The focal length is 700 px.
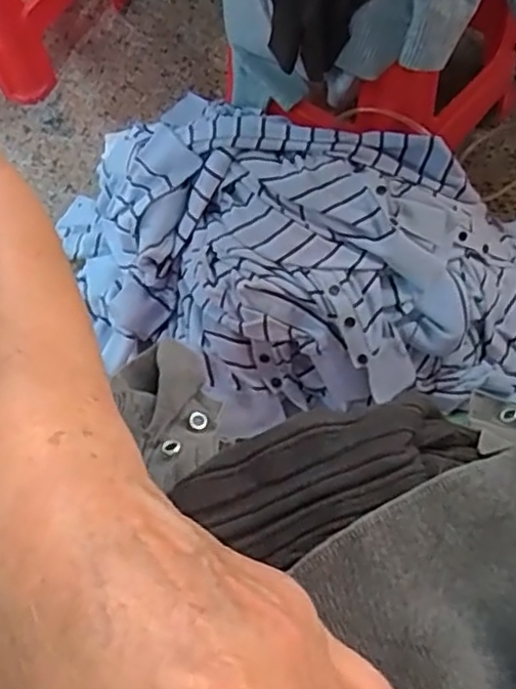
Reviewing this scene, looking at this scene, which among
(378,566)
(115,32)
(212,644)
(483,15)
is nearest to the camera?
(212,644)

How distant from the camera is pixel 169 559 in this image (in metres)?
0.19

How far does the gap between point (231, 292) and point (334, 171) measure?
21.6cm

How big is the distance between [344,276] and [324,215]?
3.40 inches

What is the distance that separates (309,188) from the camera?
3.010ft

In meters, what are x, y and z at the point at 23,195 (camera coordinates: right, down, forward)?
(-0.115, -0.074, 0.333)

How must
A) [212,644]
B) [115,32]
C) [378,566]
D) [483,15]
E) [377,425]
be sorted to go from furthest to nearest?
[115,32]
[483,15]
[377,425]
[378,566]
[212,644]

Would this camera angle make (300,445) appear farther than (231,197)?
No

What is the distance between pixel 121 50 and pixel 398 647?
4.302ft

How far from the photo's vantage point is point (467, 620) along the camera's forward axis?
23.8cm

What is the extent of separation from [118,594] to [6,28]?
47.44 inches

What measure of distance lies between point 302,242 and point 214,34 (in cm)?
61.8

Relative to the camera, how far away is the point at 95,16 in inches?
52.52

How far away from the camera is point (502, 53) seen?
1.01m

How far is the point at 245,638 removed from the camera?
0.552ft

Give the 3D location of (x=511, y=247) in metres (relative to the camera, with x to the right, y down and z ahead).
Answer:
(0.379, -0.151, 1.033)

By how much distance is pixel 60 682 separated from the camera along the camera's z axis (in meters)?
0.16

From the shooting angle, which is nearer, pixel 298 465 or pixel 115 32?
pixel 298 465

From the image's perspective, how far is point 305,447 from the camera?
271 millimetres

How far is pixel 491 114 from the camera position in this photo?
3.799 feet

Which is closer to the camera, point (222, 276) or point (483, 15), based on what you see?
point (222, 276)

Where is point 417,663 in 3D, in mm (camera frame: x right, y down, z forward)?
(47, 92, 226)

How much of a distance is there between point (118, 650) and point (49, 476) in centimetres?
5.4
